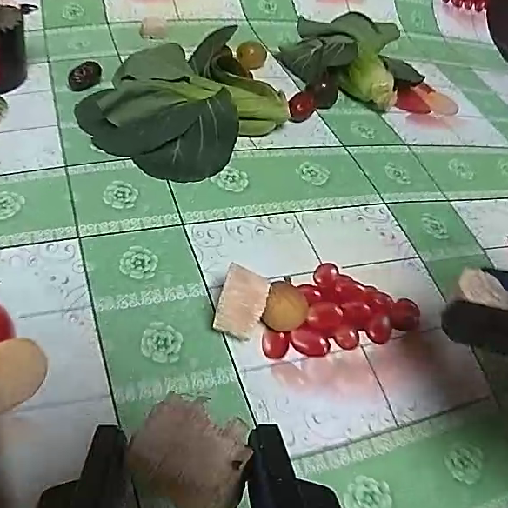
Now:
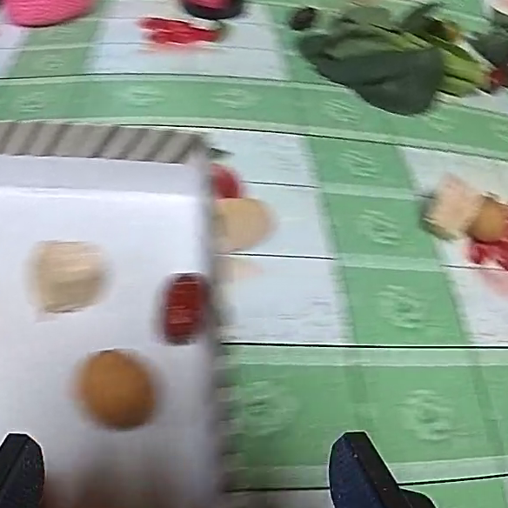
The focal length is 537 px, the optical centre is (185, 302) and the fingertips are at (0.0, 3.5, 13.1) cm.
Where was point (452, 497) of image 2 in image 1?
out of view
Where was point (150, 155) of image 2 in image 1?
out of view
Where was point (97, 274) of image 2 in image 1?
out of view
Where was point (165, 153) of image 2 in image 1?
out of view
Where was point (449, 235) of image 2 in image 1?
[240, 335]
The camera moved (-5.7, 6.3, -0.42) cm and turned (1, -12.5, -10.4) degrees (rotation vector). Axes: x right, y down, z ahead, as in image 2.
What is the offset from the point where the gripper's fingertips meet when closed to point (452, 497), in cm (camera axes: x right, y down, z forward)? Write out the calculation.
Same point in image 1: out of view, so can't triangulate
Depth ≈ 17.2 cm
Right of the camera ≈ 9.9 cm
Down from the camera ≈ 7.2 cm
Offset = (right, down, depth) - fingertips = (9.9, 7.2, 17.2) - (0.0, 3.5, 13.1) = (9.9, 3.7, 4.1) cm
Would closing now pinch that exact spot? no
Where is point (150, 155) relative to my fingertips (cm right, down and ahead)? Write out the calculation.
Same point in image 1: out of view, so can't triangulate
Depth ≈ 23.7 cm
Right of the camera ≈ -1.6 cm
Down from the camera ≈ -6.7 cm
Offset = (right, down, depth) - fingertips = (-1.6, -6.7, 23.7) - (0.0, 3.5, 13.1) = (-1.6, -10.2, 10.6) cm
Would closing now pinch that exact spot? no
